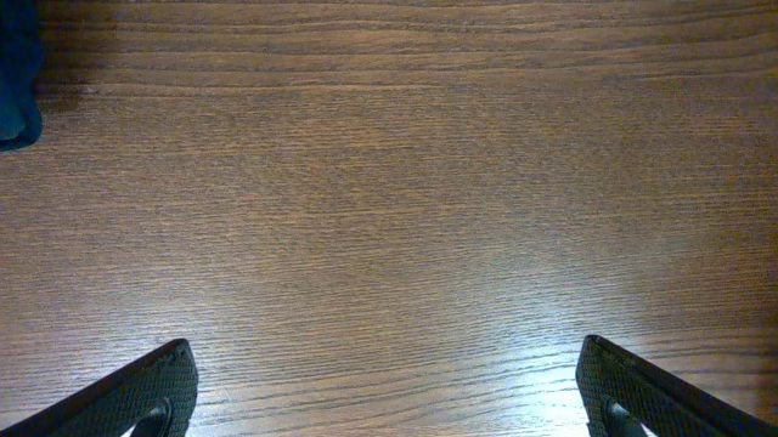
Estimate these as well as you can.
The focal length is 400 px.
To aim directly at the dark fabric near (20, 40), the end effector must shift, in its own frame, up.
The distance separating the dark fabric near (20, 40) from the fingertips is 170 mm.
